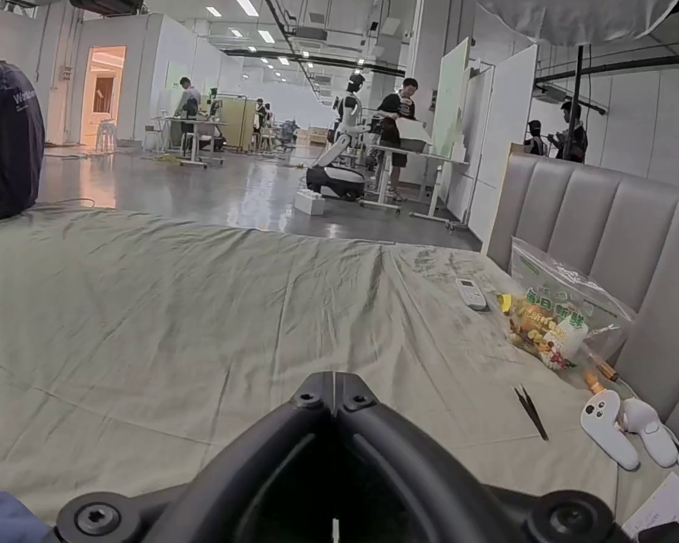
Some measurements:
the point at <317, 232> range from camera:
2.75 metres
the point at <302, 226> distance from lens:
2.80 metres
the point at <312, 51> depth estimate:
6.25 metres
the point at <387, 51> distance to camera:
6.08 metres
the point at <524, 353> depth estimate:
0.56 metres
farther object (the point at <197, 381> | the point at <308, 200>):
The point at <308, 200>
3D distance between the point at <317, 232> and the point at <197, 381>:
2.39 metres
